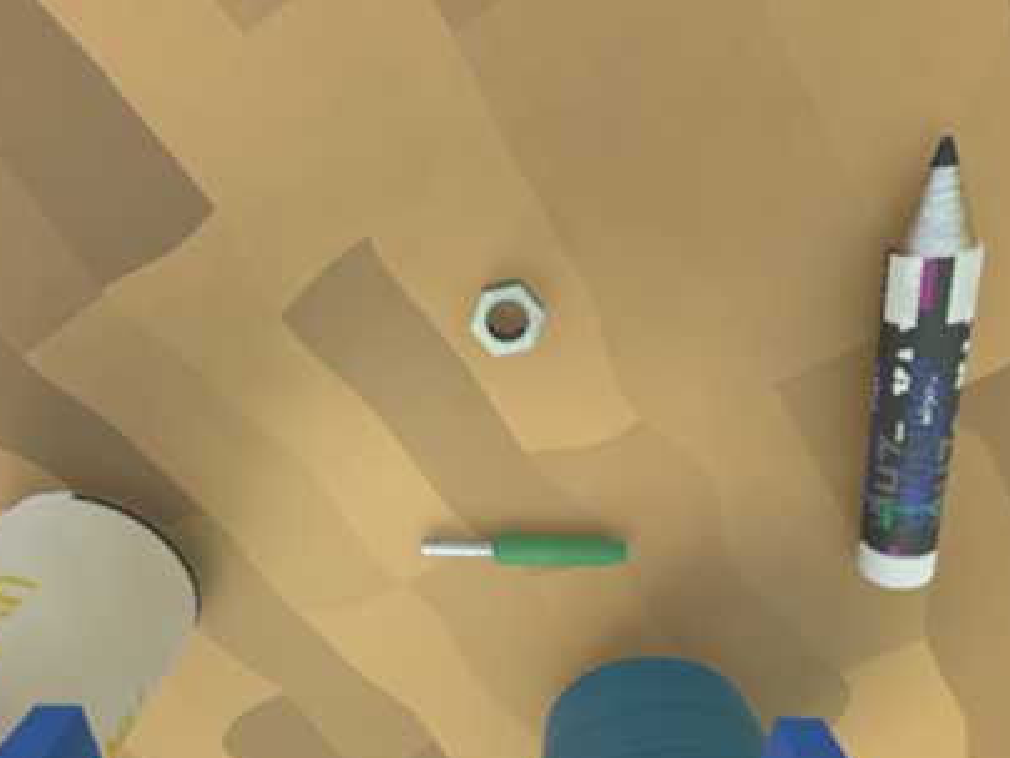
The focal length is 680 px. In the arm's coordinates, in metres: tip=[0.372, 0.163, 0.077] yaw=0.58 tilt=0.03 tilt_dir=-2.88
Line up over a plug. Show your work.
Plug: pixel (534, 549)
Going straight down, the gripper lands at: (458, 511)
Error right in the image ≈ 0.018 m
Error up in the image ≈ -0.005 m
Image right, in the arm's axes = (cos(yaw), sin(yaw)) = (cos(0.58), sin(0.58)) = (0.836, 0.548)
Image up, in the arm's axes = (-sin(yaw), cos(yaw)) = (-0.548, 0.836)
Move = error right * image right + error up * image up = 0.018 * (0.836, 0.548) + (-0.005) * (-0.548, 0.836) = (0.018, 0.006) m
New position = tip + move = (0.372, 0.163) + (0.018, 0.006) = (0.390, 0.169) m
Distance to move = sqrt(0.018^2 + 0.006^2) = 0.019 m
Lined up before moving (within 0.02 m)? 0.019 < 0.02, so yes
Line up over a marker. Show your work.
Marker: pixel (918, 377)
Going straight down, the gripper lands at: (458, 511)
Error right in the image ≈ 0.089 m
Error up in the image ≈ 0.042 m
Image right, in the arm's axes = (cos(yaw), sin(yaw)) = (cos(0.58), sin(0.58)) = (0.836, 0.548)
Image up, in the arm's axes = (-sin(yaw), cos(yaw)) = (-0.548, 0.836)
Move = error right * image right + error up * image up = 0.089 * (0.836, 0.548) + 0.042 * (-0.548, 0.836) = (0.051, 0.084) m
New position = tip + move = (0.372, 0.163) + (0.051, 0.084) = (0.423, 0.247) m
Distance to move = sqrt(0.051^2 + 0.084^2) = 0.098 m
Lined up before moving (within 0.02 m)? 0.098 >= 0.02, so no
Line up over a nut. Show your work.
Nut: pixel (502, 337)
Going straight down, the gripper lands at: (458, 511)
Error right in the image ≈ 0.009 m
Error up in the image ≈ 0.044 m
Image right, in the arm's axes = (cos(yaw), sin(yaw)) = (cos(0.58), sin(0.58)) = (0.836, 0.548)
Image up, in the arm's axes = (-sin(yaw), cos(yaw)) = (-0.548, 0.836)
Move = error right * image right + error up * image up = 0.009 * (0.836, 0.548) + 0.044 * (-0.548, 0.836) = (-0.017, 0.042) m
New position = tip + move = (0.372, 0.163) + (-0.017, 0.042) = (0.355, 0.205) m
Distance to move = sqrt((-0.017)^2 + 0.042^2) = 0.045 m
Lined up before moving (within 0.02 m)? 0.045 >= 0.02, so no
